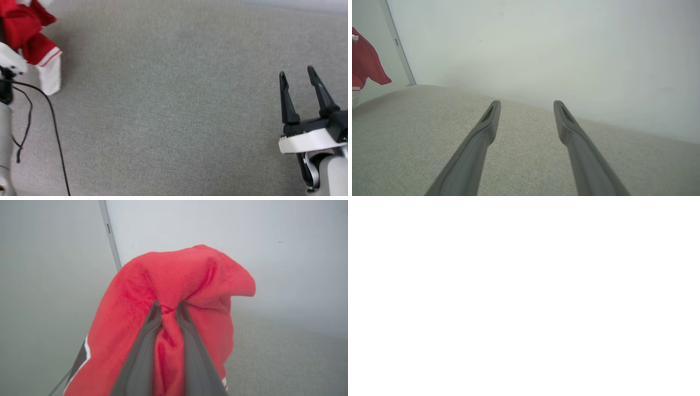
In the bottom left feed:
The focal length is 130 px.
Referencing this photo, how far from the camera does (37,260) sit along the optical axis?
0.35 m

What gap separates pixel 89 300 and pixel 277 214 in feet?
2.27

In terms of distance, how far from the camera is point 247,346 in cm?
28.9

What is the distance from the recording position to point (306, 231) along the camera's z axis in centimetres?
32.4

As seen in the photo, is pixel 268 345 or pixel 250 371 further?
pixel 268 345

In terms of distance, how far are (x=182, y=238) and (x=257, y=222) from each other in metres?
0.24

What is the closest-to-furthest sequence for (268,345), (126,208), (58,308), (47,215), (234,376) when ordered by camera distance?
(234,376)
(268,345)
(47,215)
(58,308)
(126,208)

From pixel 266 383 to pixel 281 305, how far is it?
0.33 metres

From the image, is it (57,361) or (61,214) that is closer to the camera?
(61,214)

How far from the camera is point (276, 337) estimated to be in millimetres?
311

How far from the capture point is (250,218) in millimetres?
366

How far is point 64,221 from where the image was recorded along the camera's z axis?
391mm

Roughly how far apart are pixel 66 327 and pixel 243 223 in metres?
0.69

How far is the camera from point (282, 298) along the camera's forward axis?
17.31 inches

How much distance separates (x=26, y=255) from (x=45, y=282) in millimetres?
85

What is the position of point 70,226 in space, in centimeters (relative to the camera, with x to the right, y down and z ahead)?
(-32.5, -21.5, 40.8)

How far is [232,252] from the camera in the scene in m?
0.44

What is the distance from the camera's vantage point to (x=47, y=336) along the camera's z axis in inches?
16.60

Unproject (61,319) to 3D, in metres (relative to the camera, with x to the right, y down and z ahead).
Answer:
(-0.387, 0.088, 0.455)

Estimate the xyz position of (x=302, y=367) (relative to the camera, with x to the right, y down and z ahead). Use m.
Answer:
(0.261, 0.147, 0.249)

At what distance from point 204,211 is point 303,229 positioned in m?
0.27

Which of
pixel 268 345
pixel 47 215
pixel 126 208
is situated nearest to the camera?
pixel 268 345

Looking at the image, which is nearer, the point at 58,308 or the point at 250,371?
the point at 250,371
